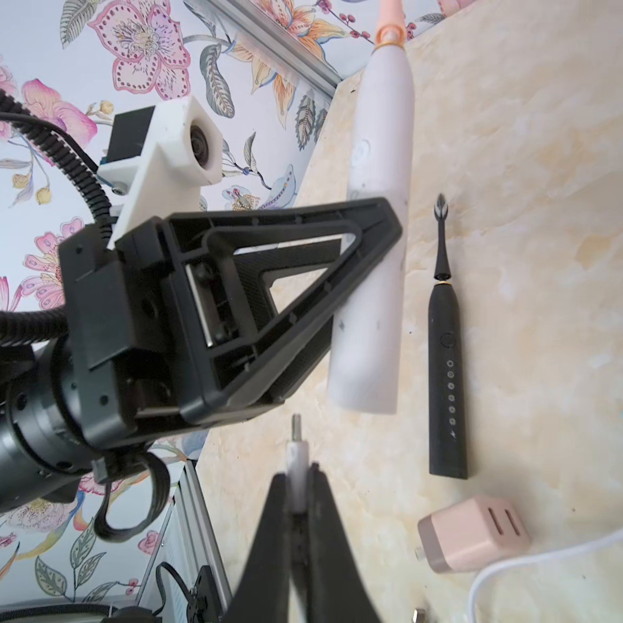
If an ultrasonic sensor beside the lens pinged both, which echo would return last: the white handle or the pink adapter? The pink adapter
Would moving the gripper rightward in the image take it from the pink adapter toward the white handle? No
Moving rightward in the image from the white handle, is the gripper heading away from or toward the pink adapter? Toward
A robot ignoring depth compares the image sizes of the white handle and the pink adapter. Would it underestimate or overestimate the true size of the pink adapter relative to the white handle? Underestimate
